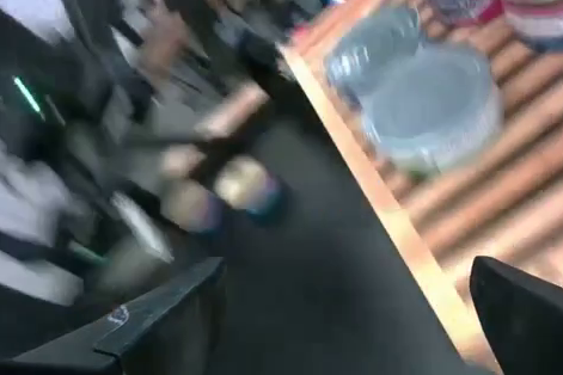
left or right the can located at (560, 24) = right
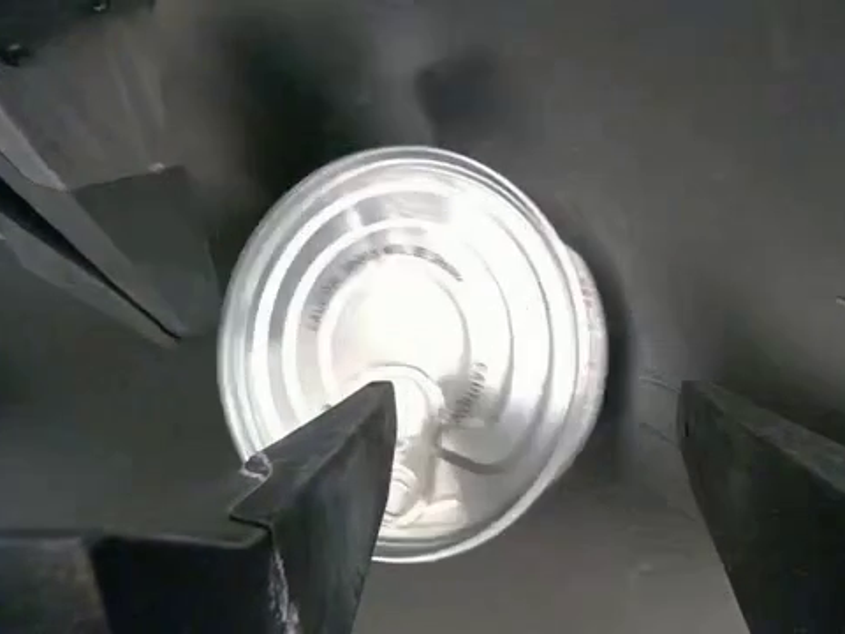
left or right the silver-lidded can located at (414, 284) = left
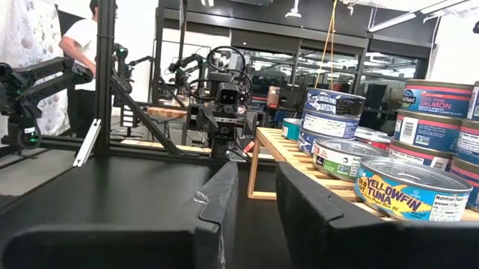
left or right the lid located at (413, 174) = right
